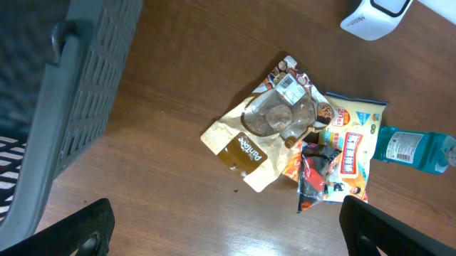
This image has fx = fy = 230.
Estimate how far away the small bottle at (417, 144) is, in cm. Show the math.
Actual size ≈ 6.7 cm
Edges: (413, 166), (420, 132)
Apparent size = sqrt((420 - 413)^2 + (166 - 132)^2) = 35 px
Distance from the camera = focal length * actual size / apparent size = 230 * 6.7 / 35 = 44.0 cm
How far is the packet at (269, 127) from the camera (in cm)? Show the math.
Actual size ≈ 22.2 cm
Edges: (228, 166), (314, 86)
Apparent size = sqrt((314 - 228)^2 + (166 - 86)^2) = 117 px
Distance from the camera = focal length * actual size / apparent size = 230 * 22.2 / 117 = 43.6 cm
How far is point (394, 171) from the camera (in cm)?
53.0
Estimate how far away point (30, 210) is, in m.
0.142
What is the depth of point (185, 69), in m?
0.415
